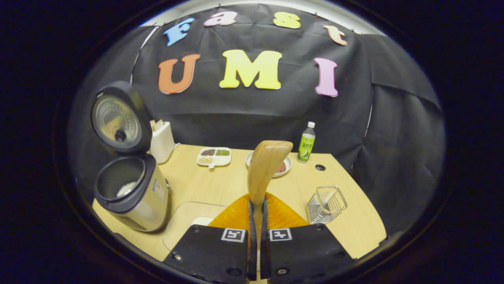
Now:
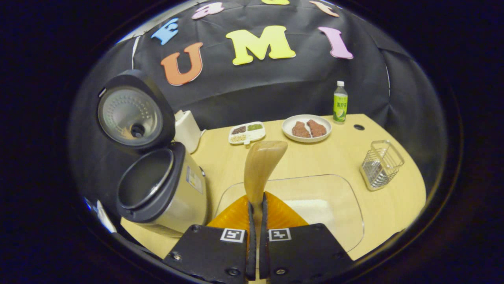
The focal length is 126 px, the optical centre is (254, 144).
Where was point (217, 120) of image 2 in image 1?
[192, 137]
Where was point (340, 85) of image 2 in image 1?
[310, 126]
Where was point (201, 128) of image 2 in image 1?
[175, 141]
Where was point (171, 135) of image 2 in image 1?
[146, 147]
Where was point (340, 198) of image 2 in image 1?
hidden
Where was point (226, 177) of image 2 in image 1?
[185, 193]
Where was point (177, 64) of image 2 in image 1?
[171, 72]
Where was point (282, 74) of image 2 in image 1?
[261, 106]
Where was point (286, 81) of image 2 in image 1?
[263, 113]
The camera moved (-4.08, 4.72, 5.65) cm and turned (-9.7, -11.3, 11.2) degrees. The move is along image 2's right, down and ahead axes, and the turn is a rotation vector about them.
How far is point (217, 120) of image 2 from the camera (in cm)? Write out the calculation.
In image 1: (192, 137)
Lens distortion: too large to triangulate
Depth ≈ 76.3 cm
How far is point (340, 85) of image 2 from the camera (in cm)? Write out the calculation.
In image 1: (310, 126)
Lens distortion: too large to triangulate
Depth ≈ 38.0 cm
